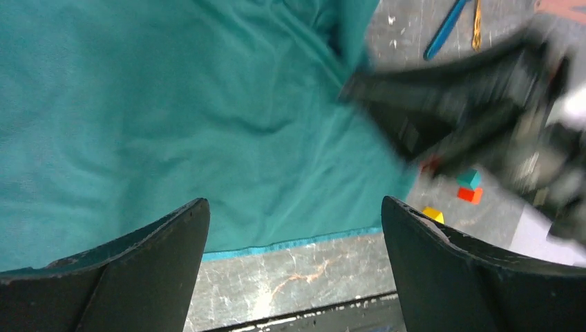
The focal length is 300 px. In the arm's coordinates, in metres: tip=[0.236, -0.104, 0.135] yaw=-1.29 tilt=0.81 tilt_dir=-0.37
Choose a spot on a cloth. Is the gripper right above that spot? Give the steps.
Cloth: at (169, 106)
Going straight down, the gripper lands at: (214, 156)
Error right in the picture ≈ -0.031 m
Error up in the picture ≈ 0.042 m
Picture right, in the arm's axes = (cos(yaw), sin(yaw)) = (cos(-1.29), sin(-1.29)) = (0.277, -0.961)
Picture up, in the arm's axes = (-sin(yaw), cos(yaw)) = (0.961, 0.277)
Move = error right × picture right + error up × picture up = -0.031 × (0.277, -0.961) + 0.042 × (0.961, 0.277) = (0.032, 0.041) m
Target = tip + move = (0.236, -0.104) + (0.032, 0.041) = (0.268, -0.063) m
Length of the move = √(0.032² + 0.041²) = 0.052 m
Lined up (within 0.02 m)? 0.052 ≥ 0.02, so no
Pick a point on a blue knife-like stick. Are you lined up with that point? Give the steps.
Blue knife-like stick: at (450, 20)
Going straight down, the gripper lands at: (214, 156)
Error right in the picture ≈ 0.305 m
Error up in the picture ≈ 0.134 m
Picture right, in the arm's axes = (cos(yaw), sin(yaw)) = (cos(-1.29), sin(-1.29)) = (0.277, -0.961)
Picture up, in the arm's axes = (-sin(yaw), cos(yaw)) = (0.961, 0.277)
Move = error right × picture right + error up × picture up = 0.305 × (0.277, -0.961) + 0.134 × (0.961, 0.277) = (0.213, -0.256) m
Target = tip + move = (0.236, -0.104) + (0.213, -0.256) = (0.449, -0.360) m
Length of the move = √(0.213² + (-0.256)²) = 0.333 m
Lined up (within 0.02 m)? 0.333 ≥ 0.02, so no
